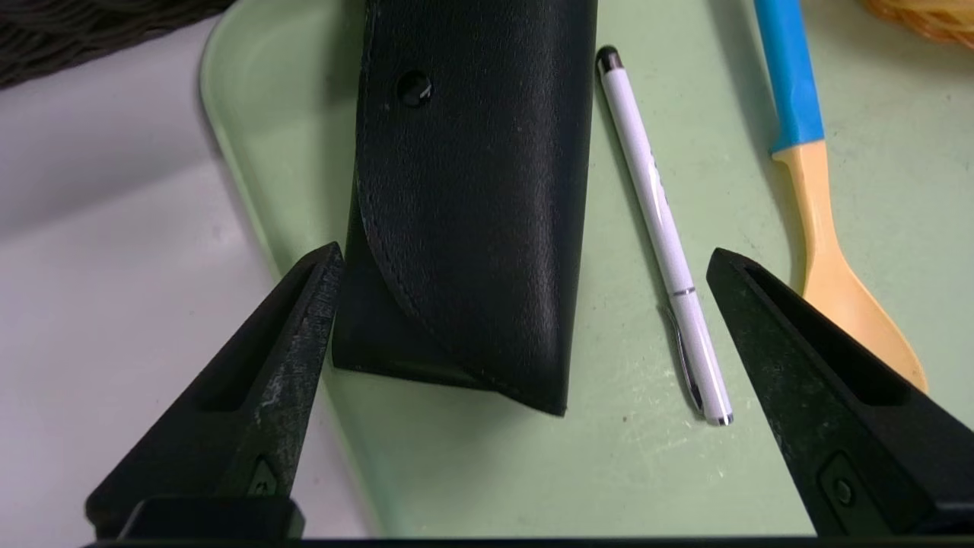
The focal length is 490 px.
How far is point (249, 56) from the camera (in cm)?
17.0
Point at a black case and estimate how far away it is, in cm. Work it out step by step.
Position in the image: (472, 197)
Edges: (354, 186), (584, 208)
Size in the image = √((584 − 354)² + (208 − 186)²) = 231 px
Actual size ≈ 6.6 cm
Distance = focal length × actual size / size in the image = 490 × 6.6 / 231 = 14.0 cm
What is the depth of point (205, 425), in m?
0.069
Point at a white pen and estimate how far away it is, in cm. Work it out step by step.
Position in the image: (662, 227)
Edges: (603, 47), (718, 425)
Size in the image = √((718 − 603)² + (425 − 47)²) = 395 px
Actual size ≈ 14.0 cm
Distance = focal length × actual size / size in the image = 490 × 14.0 / 395 = 17.4 cm
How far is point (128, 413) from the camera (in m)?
0.160
